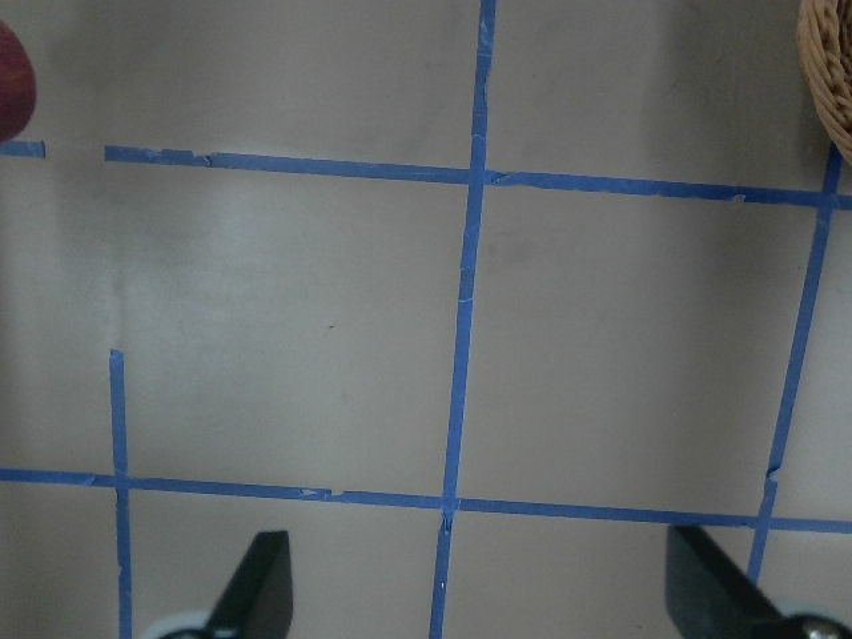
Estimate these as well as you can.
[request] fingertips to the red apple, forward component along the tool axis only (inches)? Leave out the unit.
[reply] 6.8
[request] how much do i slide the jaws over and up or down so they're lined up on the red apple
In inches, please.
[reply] 8.8 to the left, 6.6 up
